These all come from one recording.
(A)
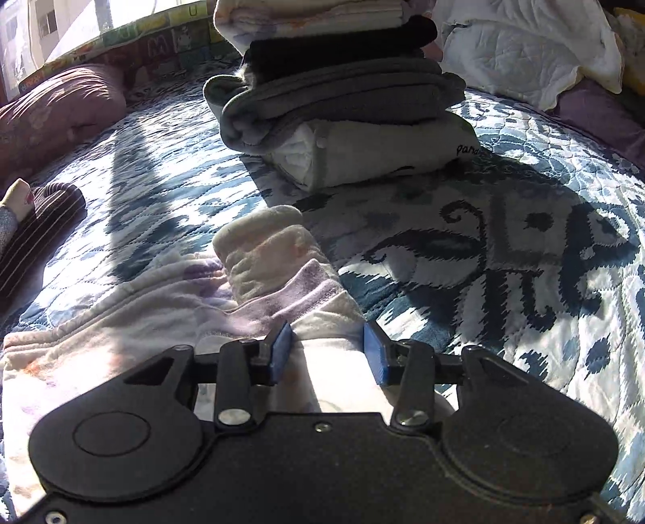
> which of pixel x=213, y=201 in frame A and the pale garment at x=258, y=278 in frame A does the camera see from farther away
Pixel x=213, y=201 in frame A
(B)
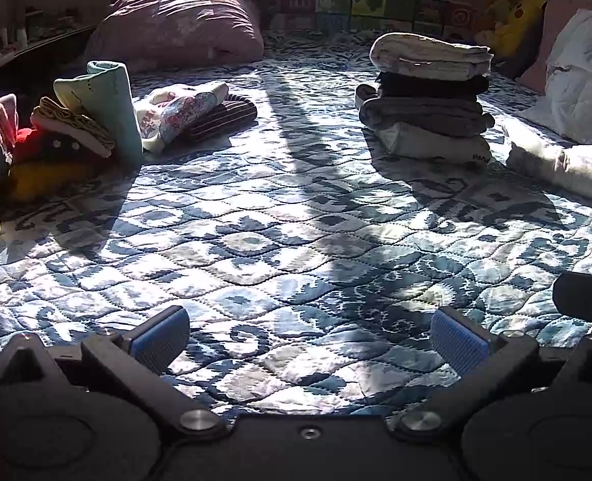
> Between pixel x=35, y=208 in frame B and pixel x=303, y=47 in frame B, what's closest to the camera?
Pixel x=35, y=208 in frame B
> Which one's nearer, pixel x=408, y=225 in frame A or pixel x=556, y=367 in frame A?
Pixel x=556, y=367 in frame A
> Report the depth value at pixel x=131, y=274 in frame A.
Roughly 20.8 cm
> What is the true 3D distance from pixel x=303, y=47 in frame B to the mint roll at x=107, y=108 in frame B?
Roughly 130.9 cm
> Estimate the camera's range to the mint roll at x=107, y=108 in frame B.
Roughly 56.3 cm
